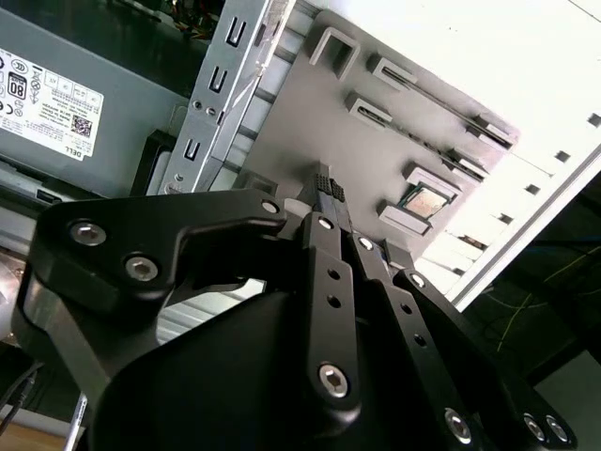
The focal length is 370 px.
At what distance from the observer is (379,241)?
40.6 centimetres

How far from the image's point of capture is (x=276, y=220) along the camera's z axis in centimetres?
11.1

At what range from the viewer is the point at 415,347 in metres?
0.082

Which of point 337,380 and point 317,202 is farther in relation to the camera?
point 317,202

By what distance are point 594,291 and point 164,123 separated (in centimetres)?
172.7

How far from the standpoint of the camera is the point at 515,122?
13.61 inches

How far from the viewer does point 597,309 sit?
1442 mm

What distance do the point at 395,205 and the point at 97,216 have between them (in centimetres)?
33.6

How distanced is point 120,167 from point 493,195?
1.149 ft

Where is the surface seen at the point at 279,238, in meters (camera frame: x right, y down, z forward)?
(-0.006, 0.004, 0.112)

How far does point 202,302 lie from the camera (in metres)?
0.455

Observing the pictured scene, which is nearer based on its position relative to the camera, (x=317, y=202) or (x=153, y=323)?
(x=153, y=323)

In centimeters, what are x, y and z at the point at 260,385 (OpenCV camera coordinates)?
(-0.7, 2.9, 6.6)

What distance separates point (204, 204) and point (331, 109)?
0.264 meters

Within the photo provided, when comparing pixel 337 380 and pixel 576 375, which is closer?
pixel 337 380

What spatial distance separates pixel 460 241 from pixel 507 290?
121.8cm

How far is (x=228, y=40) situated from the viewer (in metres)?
0.161

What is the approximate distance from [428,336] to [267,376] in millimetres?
43

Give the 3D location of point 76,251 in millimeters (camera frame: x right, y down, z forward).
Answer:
(-41, 5, 68)

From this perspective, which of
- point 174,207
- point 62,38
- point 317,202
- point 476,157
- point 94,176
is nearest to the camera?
point 174,207

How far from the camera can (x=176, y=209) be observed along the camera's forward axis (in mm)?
92

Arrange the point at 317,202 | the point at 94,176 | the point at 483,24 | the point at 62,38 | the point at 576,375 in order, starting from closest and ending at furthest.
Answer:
the point at 317,202
the point at 62,38
the point at 94,176
the point at 483,24
the point at 576,375

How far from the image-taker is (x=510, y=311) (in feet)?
4.862
